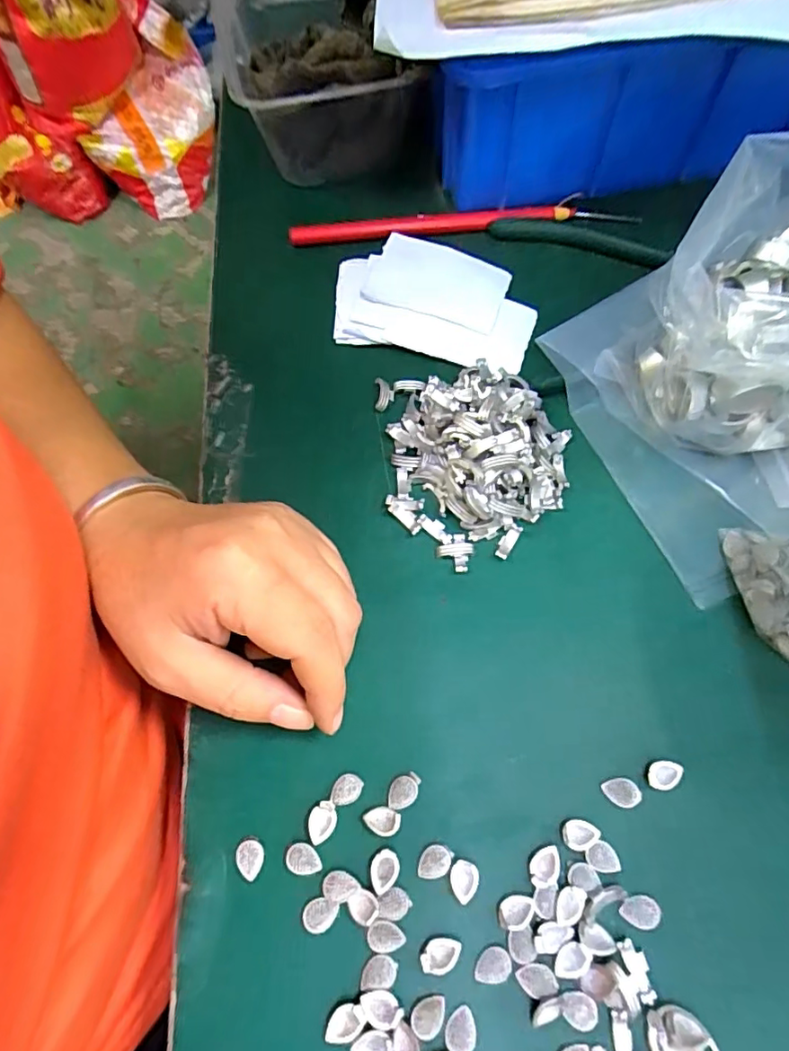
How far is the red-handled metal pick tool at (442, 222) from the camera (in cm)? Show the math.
Edges: (288, 240), (626, 216)
True size across the view ≈ 19.4 cm
Size in the image = √((626 - 288)² + (240 - 216)²) = 339 px
Focal length ≈ 560 px
Depth = focal length · true size / size in the image = 560 · 19.4 / 339 = 32.0 cm
